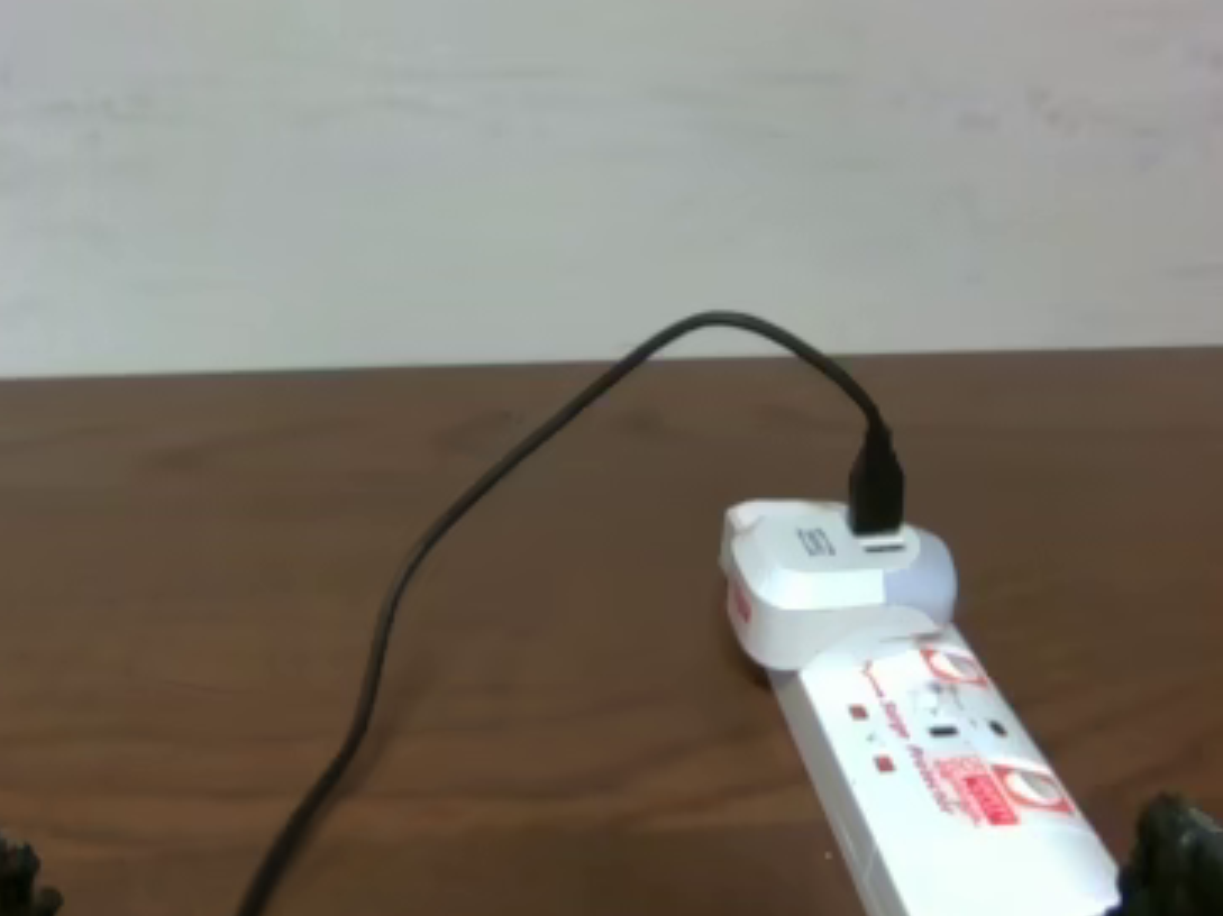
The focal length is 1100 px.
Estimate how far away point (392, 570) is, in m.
0.440
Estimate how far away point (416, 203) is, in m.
0.574
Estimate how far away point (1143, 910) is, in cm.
8.8
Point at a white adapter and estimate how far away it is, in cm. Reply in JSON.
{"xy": [971, 846], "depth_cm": 28.3}
